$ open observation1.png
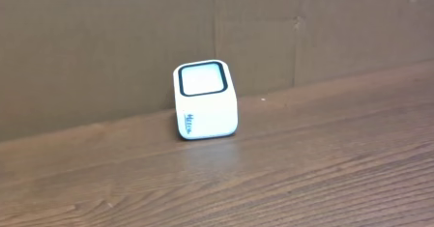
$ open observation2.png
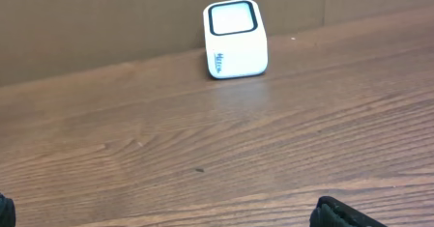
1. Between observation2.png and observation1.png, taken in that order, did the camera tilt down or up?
up
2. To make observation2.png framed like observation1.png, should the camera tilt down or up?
up
